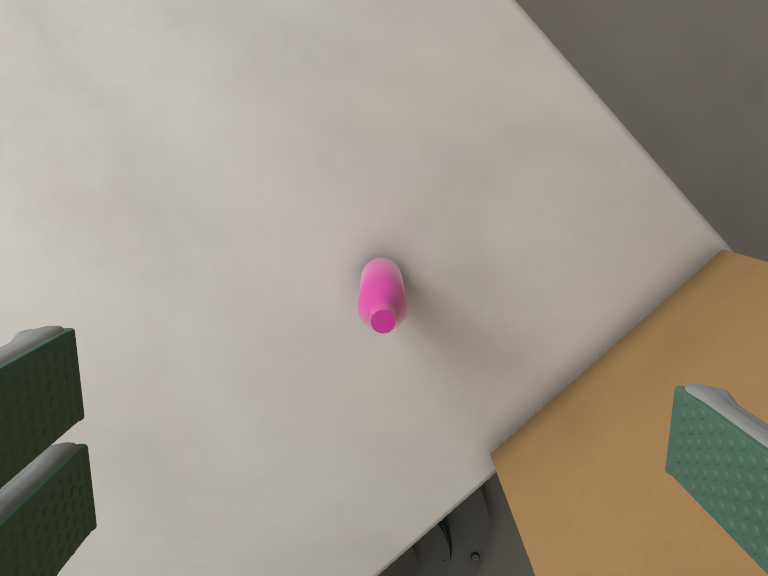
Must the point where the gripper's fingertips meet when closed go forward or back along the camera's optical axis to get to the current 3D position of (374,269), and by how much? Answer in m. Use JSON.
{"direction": "forward", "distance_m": 0.481}

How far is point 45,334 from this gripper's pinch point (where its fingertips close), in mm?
91

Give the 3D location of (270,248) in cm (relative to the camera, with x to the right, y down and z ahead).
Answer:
(-13.5, -4.7, 71.8)

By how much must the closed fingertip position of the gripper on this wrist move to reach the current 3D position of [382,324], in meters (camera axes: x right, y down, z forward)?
(0.000, -0.008, 0.364)

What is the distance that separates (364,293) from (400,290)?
35 mm

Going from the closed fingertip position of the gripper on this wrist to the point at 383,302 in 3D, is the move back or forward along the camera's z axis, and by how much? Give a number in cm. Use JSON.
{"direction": "forward", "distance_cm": 38.2}

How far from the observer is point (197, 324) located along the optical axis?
0.74 meters

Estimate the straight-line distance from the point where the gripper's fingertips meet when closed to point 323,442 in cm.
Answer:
62.8

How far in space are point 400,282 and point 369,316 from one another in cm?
7.7

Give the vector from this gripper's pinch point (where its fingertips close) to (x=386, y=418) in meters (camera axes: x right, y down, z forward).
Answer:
(0.004, 0.126, 0.597)

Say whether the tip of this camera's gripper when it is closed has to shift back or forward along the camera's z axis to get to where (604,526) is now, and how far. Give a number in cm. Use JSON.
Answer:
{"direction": "forward", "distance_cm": 36.5}

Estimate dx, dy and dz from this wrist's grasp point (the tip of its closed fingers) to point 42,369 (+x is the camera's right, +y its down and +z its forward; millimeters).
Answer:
(-82, -20, -24)

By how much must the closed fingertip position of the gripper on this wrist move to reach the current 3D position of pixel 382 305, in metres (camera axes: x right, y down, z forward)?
(0.000, -0.024, 0.375)

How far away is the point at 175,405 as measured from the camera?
2.496 ft

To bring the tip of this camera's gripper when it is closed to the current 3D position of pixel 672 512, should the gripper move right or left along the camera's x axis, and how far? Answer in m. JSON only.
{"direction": "right", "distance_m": 0.236}

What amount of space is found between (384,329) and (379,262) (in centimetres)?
16.5

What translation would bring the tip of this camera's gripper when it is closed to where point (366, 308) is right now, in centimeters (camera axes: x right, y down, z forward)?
(-1.5, -2.1, 39.6)

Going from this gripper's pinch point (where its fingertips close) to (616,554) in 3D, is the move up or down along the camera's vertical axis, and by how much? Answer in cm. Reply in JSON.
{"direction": "down", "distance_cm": 18.2}

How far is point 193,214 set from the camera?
2.324ft

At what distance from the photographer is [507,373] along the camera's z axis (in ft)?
2.48
